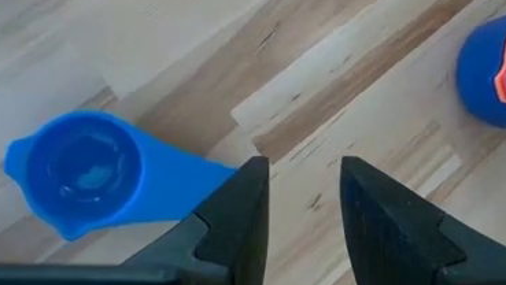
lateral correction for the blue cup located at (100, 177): left
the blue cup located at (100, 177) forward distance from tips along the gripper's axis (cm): 12.5
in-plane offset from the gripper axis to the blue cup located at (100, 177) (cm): 10.7 left, then 7.1 down
